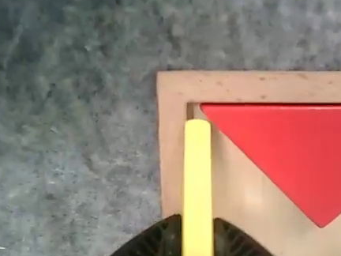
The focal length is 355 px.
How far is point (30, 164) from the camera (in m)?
0.131
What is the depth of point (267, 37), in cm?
12.4
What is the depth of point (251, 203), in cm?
14.6
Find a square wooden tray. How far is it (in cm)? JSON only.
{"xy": [172, 141], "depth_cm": 12.6}
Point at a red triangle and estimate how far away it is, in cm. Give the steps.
Pixel: (324, 152)
Edge pixels: (329, 222), (329, 104)
Size in pixels = 222 - 104 = 118 px
Physical size ≈ 4.7 cm
Depth = focal length × physical size / size in pixels = 355 × 4.7 / 118 = 14.1 cm
